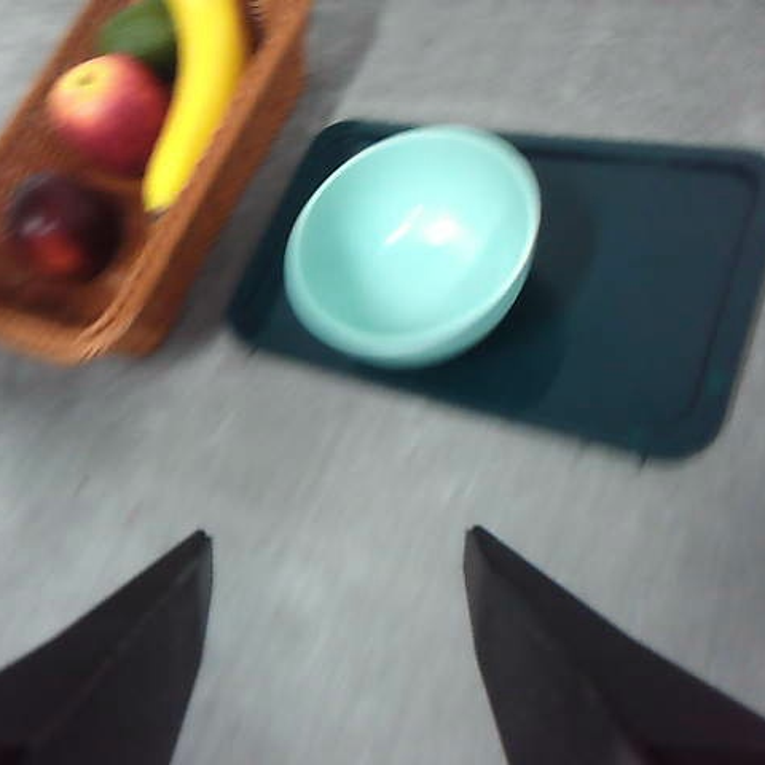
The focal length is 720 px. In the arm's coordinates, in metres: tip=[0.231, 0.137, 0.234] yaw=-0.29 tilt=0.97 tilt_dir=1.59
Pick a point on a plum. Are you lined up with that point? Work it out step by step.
Plum: at (59, 228)
Where the gripper would land if lowered vertically: (547, 698)
Gap right in the image ≈ -0.240 m
Gap up in the image ≈ 0.265 m
Image right, in the arm's axes = (cos(yaw), sin(yaw)) = (cos(-0.29), sin(-0.29)) = (0.958, -0.286)
Image up, in the arm's axes = (-sin(yaw), cos(yaw)) = (0.286, 0.958)
Move = gap right × image right + gap up × image up = -0.240 × (0.958, -0.286) + 0.265 × (0.286, 0.958) = (-0.154, 0.323) m
Target = tip + move = (0.231, 0.137) + (-0.154, 0.323) = (0.077, 0.460) m
Distance to move = √((-0.154)² + 0.323²) = 0.358 m
Lined up (within 0.02 m)? 0.358 ≥ 0.02, so no
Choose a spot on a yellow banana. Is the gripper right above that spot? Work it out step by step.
Yellow banana: at (198, 82)
Where the gripper would land if lowered vertically: (547, 698)
Gap right in the image ≈ -0.144 m
Gap up in the image ≈ 0.339 m
Image right, in the arm's axes = (cos(yaw), sin(yaw)) = (cos(-0.29), sin(-0.29)) = (0.958, -0.286)
Image up, in the arm's axes = (-sin(yaw), cos(yaw)) = (0.286, 0.958)
Move = gap right × image right + gap up × image up = -0.144 × (0.958, -0.286) + 0.339 × (0.286, 0.958) = (-0.041, 0.366) m
Target = tip + move = (0.231, 0.137) + (-0.041, 0.366) = (0.190, 0.503) m
Distance to move = √((-0.041)² + 0.366²) = 0.368 m
Lined up (within 0.02 m)? 0.368 ≥ 0.02, so no
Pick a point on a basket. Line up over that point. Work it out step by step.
Basket: at (123, 311)
Where the gripper would land if lowered vertically: (547, 698)
Gap right in the image ≈ -0.180 m
Gap up in the image ≈ 0.187 m
Image right, in the arm's axes = (cos(yaw), sin(yaw)) = (cos(-0.29), sin(-0.29)) = (0.958, -0.286)
Image up, in the arm's axes = (-sin(yaw), cos(yaw)) = (0.286, 0.958)
Move = gap right × image right + gap up × image up = -0.180 × (0.958, -0.286) + 0.187 × (0.286, 0.958) = (-0.119, 0.231) m
Target = tip + move = (0.231, 0.137) + (-0.119, 0.231) = (0.112, 0.368) m
Distance to move = √((-0.119)² + 0.231²) = 0.260 m
Already lined up (within 0.02 m)? 0.260 ≥ 0.02, so no
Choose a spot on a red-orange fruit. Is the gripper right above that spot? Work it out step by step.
Red-orange fruit: at (107, 109)
Where the gripper would land if lowered vertically: (547, 698)
Gap right in the image ≈ -0.203 m
Gap up in the image ≈ 0.333 m
Image right, in the arm's axes = (cos(yaw), sin(yaw)) = (cos(-0.29), sin(-0.29)) = (0.958, -0.286)
Image up, in the arm's axes = (-sin(yaw), cos(yaw)) = (0.286, 0.958)
Move = gap right × image right + gap up × image up = -0.203 × (0.958, -0.286) + 0.333 × (0.286, 0.958) = (-0.099, 0.377) m
Target = tip + move = (0.231, 0.137) + (-0.099, 0.377) = (0.132, 0.514) m
Distance to move = √((-0.099)² + 0.377²) = 0.390 m
Lined up (within 0.02 m)? 0.390 ≥ 0.02, so no
